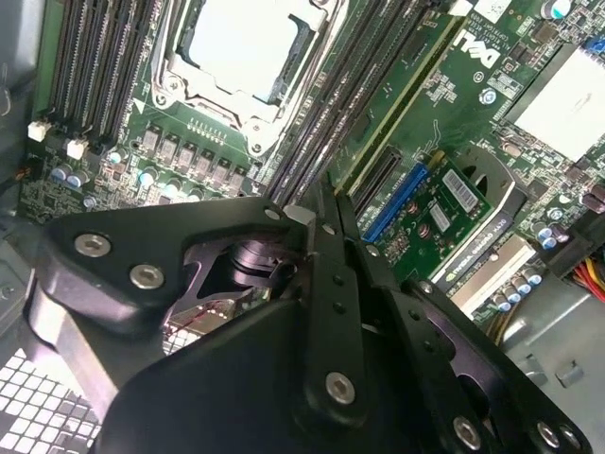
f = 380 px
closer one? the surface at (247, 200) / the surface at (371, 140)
surface at (247, 200)
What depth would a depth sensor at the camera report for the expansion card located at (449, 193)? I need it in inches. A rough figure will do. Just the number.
7
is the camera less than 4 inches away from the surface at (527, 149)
no
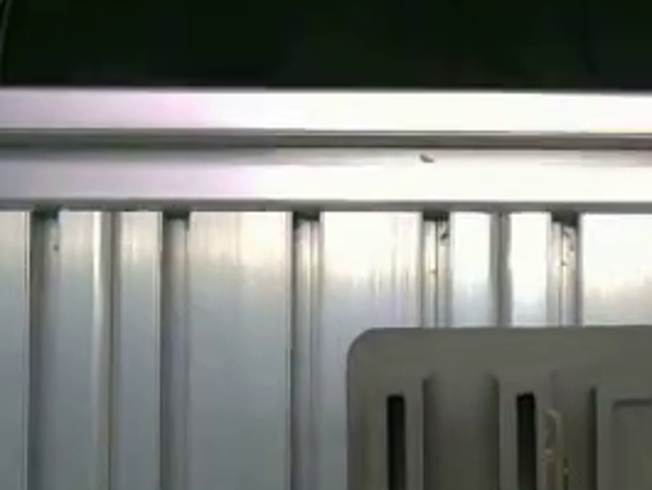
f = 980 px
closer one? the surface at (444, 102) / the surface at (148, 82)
surface at (444, 102)
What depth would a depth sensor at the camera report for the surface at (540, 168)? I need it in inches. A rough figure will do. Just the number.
12
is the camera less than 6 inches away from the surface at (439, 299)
no
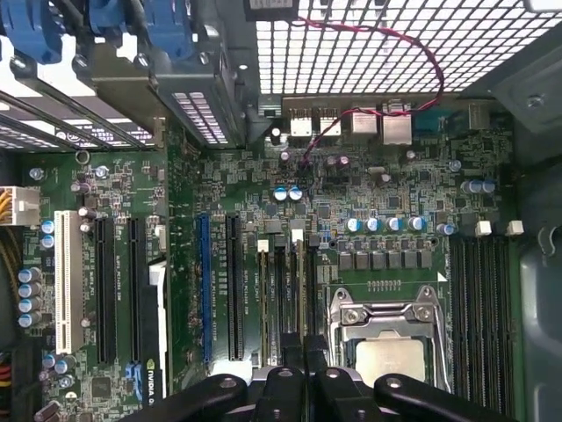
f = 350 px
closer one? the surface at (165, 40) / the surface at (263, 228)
surface at (165, 40)
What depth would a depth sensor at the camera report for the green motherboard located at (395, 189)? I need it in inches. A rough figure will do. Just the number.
9
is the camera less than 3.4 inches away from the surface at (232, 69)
no
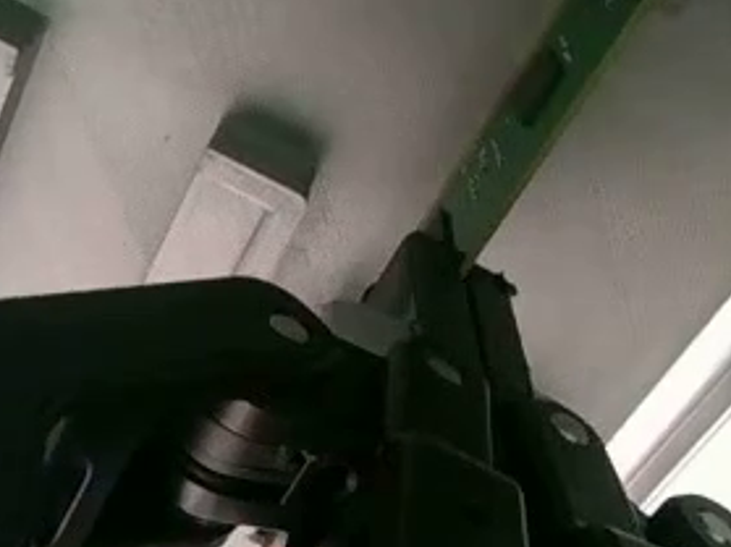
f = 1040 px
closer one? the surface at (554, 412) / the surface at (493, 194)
surface at (554, 412)
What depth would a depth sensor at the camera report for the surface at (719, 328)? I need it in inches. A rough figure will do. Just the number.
7
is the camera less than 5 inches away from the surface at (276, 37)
no
